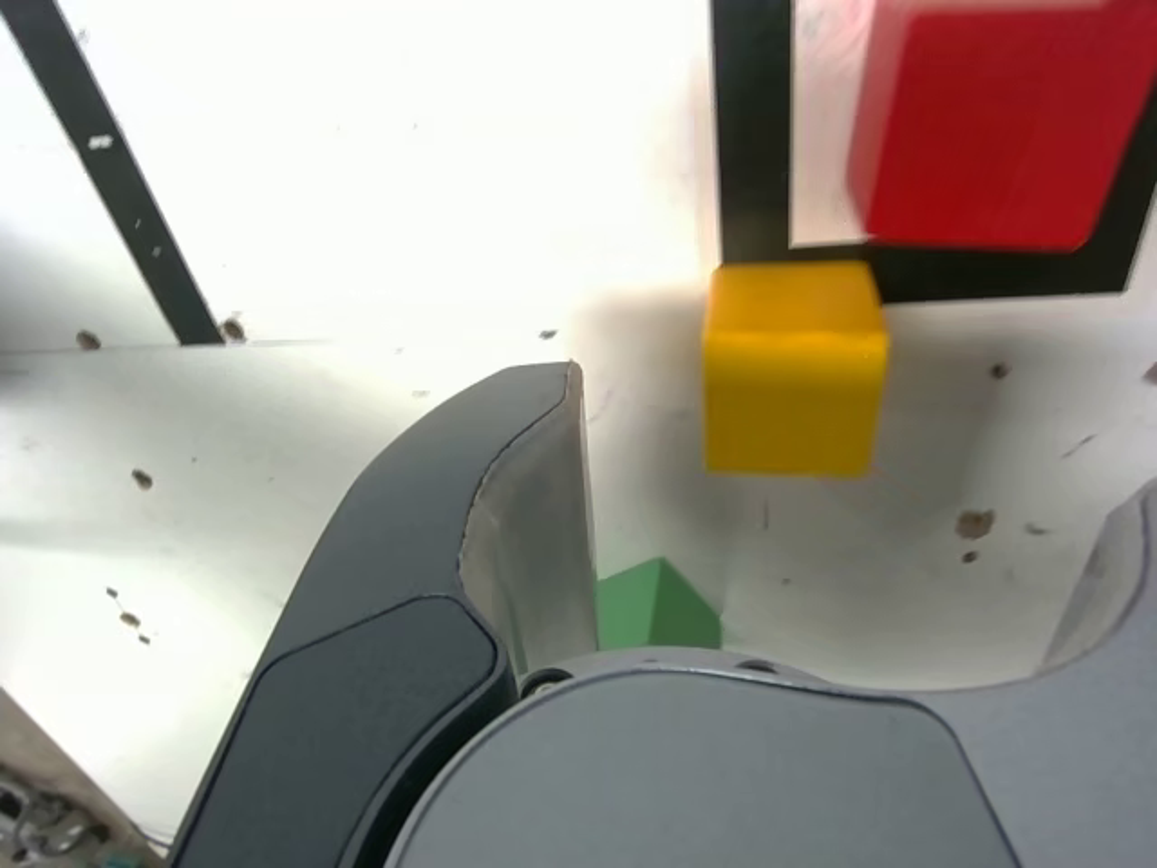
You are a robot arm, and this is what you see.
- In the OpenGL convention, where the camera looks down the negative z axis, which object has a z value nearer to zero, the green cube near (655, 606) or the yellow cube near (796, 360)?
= the yellow cube
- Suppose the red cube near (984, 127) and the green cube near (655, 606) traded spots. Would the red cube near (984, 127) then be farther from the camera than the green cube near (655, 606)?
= yes
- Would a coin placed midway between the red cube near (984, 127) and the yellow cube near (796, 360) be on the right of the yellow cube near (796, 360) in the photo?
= yes
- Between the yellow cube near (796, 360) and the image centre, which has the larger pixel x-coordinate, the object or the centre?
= the object
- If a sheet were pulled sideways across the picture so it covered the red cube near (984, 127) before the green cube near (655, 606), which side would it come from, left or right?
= right
